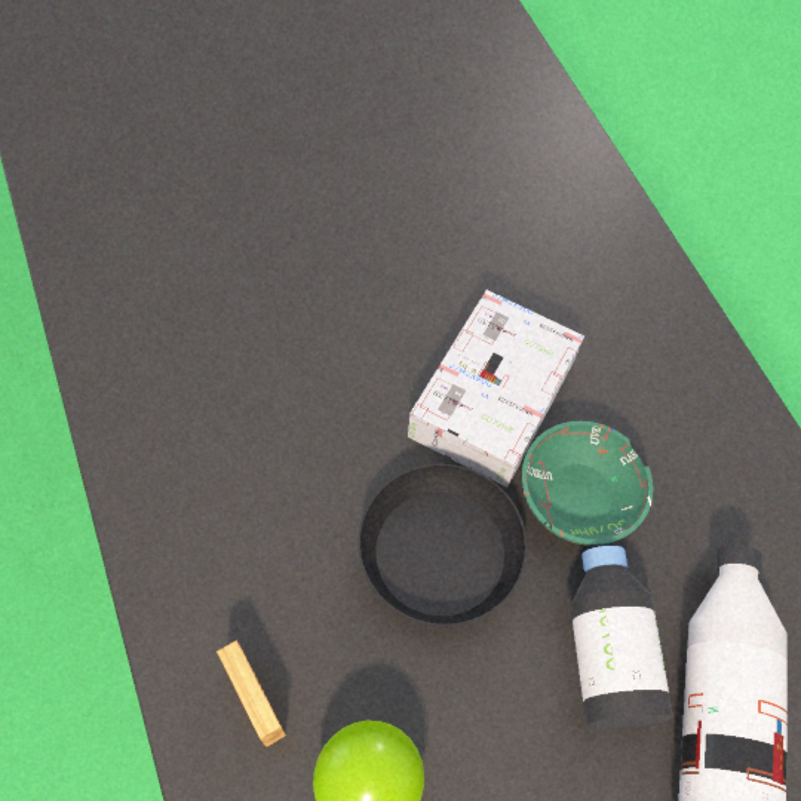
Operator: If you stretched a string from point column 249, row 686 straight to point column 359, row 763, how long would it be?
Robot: 8.7 centimeters
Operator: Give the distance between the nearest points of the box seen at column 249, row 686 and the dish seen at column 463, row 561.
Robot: 9.1 centimeters
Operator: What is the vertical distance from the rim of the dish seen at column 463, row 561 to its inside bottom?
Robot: 2.3 centimeters
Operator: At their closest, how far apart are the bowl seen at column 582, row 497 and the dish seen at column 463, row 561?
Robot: 0.9 centimeters
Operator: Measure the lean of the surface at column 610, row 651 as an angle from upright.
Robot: 62°
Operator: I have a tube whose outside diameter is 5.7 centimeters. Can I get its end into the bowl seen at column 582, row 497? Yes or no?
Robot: yes
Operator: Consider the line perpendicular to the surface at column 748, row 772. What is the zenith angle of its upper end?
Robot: 4°
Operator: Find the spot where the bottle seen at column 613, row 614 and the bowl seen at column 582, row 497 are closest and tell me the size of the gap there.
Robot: 0.5 centimeters
